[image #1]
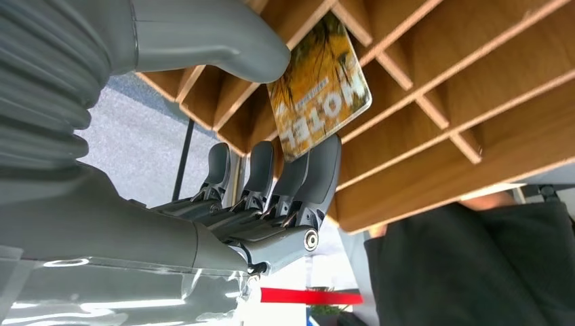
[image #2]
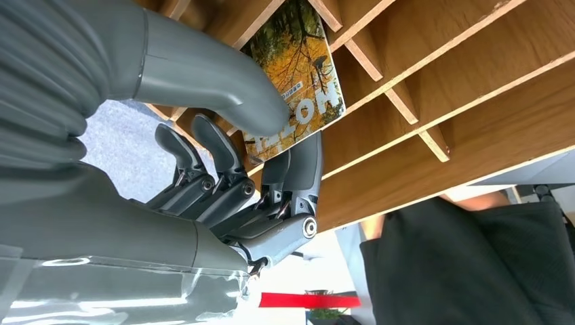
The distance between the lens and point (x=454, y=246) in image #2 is 64 centimeters.
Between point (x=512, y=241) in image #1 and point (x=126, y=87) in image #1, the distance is 141 centimeters.
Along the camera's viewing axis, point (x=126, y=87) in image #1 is 124 centimeters out.
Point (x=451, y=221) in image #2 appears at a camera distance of 66 centimeters.
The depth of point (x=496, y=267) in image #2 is 59 centimeters.
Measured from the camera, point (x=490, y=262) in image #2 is 59 centimeters away.
